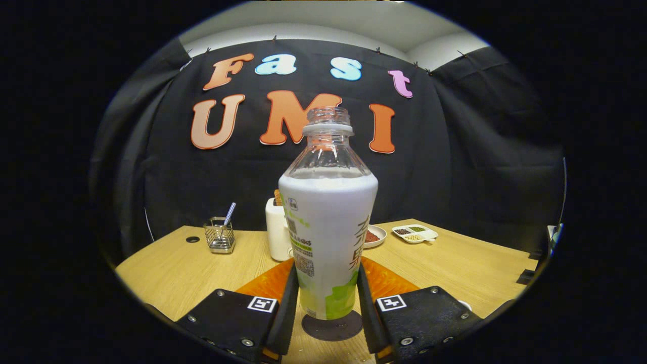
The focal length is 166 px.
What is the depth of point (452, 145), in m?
0.945
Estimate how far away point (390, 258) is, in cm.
36.5
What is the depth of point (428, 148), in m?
0.861
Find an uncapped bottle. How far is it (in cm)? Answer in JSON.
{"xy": [328, 238], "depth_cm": 8.5}
